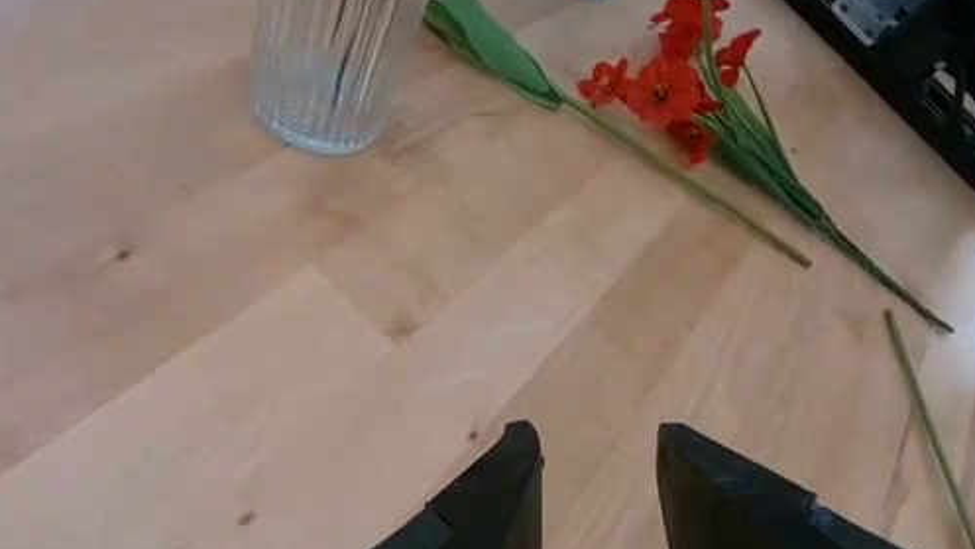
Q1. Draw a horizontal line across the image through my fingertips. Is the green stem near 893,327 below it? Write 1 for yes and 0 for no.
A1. 0.

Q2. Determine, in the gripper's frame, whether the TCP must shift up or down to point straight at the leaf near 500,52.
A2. It's up in the gripper's frame.

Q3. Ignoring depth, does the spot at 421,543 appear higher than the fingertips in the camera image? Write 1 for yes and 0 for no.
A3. 0.

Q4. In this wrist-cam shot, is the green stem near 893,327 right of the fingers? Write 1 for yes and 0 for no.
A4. 1

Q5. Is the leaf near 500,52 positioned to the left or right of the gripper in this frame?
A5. Left, no doubt.

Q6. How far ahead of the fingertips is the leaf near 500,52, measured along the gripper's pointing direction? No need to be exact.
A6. That'd be 27 centimetres.

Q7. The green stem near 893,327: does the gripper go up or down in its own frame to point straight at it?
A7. It's down in the gripper's frame.

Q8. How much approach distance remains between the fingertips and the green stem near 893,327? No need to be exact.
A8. 30 centimetres along the approach axis.

